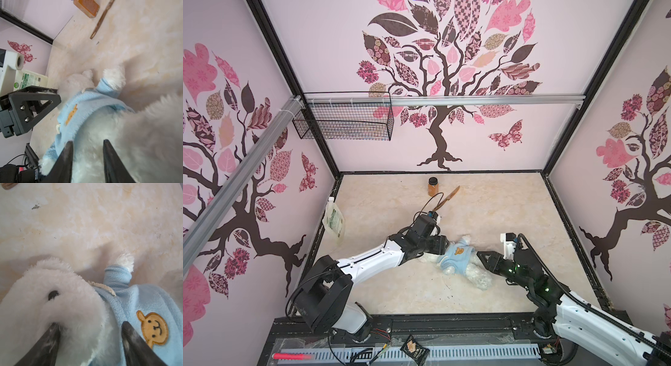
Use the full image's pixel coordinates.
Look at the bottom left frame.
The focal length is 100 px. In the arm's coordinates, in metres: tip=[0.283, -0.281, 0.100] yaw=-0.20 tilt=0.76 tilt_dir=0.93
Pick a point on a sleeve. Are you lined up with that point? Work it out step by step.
Sleeve: at (116, 276)
Where the gripper would land, going straight down: (69, 312)
Gap right in the image ≈ 0.066 m
Gap up in the image ≈ 0.055 m
Image right, in the arm's axes = (cos(yaw), sin(yaw)) = (cos(-0.20), sin(-0.20)) = (0.980, -0.199)
Image up, in the arm's axes = (-sin(yaw), cos(yaw)) = (0.199, 0.980)
Move = gap right × image right + gap up × image up = 0.066 × (0.980, -0.199) + 0.055 × (0.199, 0.980) = (0.076, 0.041) m
New position = tip + move = (0.283, -0.281) + (0.076, 0.041) = (0.359, -0.240) m
Distance to move = √(0.076² + 0.041²) = 0.086 m
Lined up (within 0.02 m)? 0.086 ≥ 0.02, so no
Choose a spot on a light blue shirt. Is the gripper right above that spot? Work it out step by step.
Light blue shirt: at (139, 300)
Where the gripper would land, going straight down: (69, 312)
Gap right in the image ≈ 0.075 m
Gap up in the image ≈ 0.021 m
Image right, in the arm's axes = (cos(yaw), sin(yaw)) = (cos(-0.20), sin(-0.20)) = (0.980, -0.199)
Image up, in the arm's axes = (-sin(yaw), cos(yaw)) = (0.199, 0.980)
Move = gap right × image right + gap up × image up = 0.075 × (0.980, -0.199) + 0.021 × (0.199, 0.980) = (0.078, 0.006) m
New position = tip + move = (0.283, -0.281) + (0.078, 0.006) = (0.361, -0.275) m
Distance to move = √(0.078² + 0.006²) = 0.078 m
Lined up (within 0.02 m)? 0.078 ≥ 0.02, so no
